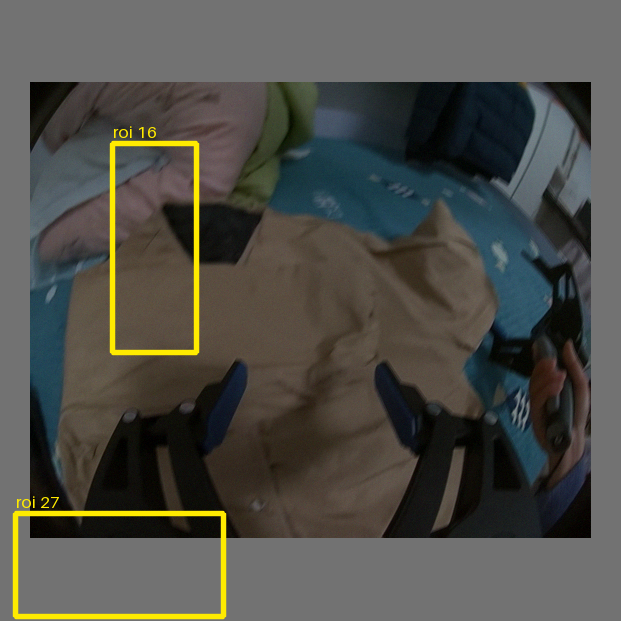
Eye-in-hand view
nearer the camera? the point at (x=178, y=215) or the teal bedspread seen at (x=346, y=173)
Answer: the point at (x=178, y=215)
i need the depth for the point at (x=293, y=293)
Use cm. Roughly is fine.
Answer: ~19 cm
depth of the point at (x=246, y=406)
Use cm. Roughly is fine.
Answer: ~13 cm
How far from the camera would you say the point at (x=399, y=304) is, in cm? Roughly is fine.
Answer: ~19 cm
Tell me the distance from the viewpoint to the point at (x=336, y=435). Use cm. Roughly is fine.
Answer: ~13 cm
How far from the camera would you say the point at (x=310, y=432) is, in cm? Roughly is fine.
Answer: ~13 cm
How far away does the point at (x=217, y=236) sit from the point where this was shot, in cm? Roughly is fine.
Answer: ~22 cm
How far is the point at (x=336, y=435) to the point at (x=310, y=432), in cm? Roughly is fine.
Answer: ~2 cm
